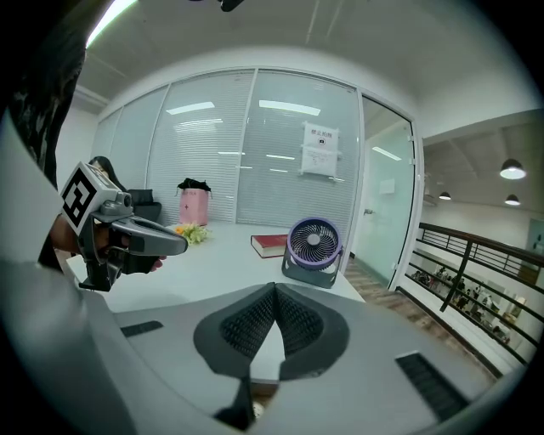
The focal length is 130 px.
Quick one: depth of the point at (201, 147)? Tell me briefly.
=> Around 1.007 m.
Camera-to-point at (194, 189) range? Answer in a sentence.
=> It's about 0.819 m away.
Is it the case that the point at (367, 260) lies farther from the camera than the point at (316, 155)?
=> Yes.
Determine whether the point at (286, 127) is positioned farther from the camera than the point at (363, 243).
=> No.
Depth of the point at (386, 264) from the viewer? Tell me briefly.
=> Maybe 1.511 m.
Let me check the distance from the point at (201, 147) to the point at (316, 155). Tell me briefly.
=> 1.062 m or so.
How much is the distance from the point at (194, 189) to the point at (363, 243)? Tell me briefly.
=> Just about 2.572 m.
